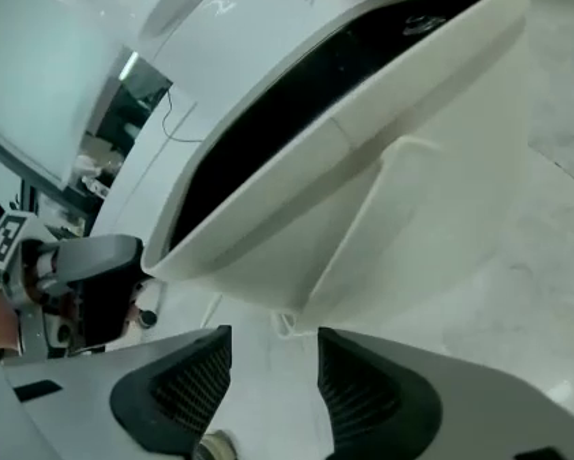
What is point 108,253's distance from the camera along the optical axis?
0.133 meters

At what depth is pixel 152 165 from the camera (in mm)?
695

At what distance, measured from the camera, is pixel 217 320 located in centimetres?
39.8

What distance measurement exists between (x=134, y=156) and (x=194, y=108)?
0.322 metres

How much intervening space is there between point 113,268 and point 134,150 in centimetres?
76.8

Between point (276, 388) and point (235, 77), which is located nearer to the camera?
point (276, 388)

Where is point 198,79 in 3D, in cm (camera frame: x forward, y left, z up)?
(32.7, 16.9, 29.6)

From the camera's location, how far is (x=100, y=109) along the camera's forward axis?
0.939 m

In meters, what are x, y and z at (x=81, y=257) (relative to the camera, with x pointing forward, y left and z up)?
(0.123, 0.169, -0.024)

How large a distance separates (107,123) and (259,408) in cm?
187.8

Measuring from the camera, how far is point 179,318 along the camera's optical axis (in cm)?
51.1

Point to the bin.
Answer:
[401,137]

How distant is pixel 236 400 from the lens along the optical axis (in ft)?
0.857

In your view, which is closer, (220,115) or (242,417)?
(242,417)

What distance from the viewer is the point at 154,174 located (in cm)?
71.8

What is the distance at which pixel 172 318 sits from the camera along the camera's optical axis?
53.6cm

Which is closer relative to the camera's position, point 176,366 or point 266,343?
point 176,366

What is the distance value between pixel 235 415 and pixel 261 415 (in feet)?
0.178
